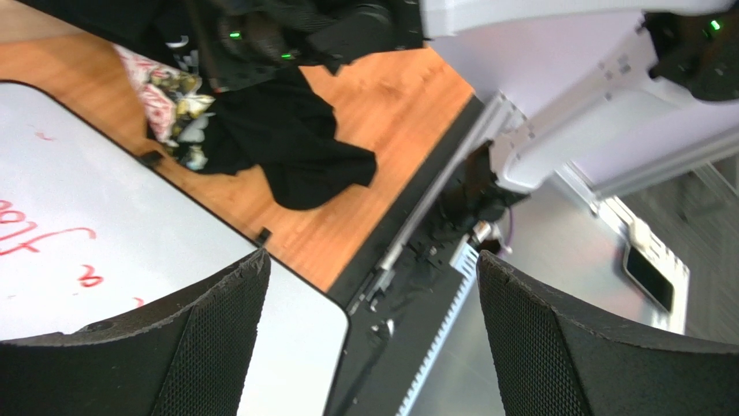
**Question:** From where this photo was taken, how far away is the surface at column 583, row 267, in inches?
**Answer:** 26.8 in.

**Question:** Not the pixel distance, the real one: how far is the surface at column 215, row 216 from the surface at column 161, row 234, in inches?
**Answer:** 2.8 in.

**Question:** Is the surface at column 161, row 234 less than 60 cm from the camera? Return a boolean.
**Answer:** True

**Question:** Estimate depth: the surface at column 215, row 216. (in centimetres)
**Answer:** 40.9 cm.

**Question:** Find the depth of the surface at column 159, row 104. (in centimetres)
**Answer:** 37.2 cm.

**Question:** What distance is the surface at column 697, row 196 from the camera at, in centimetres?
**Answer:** 261.0 cm.

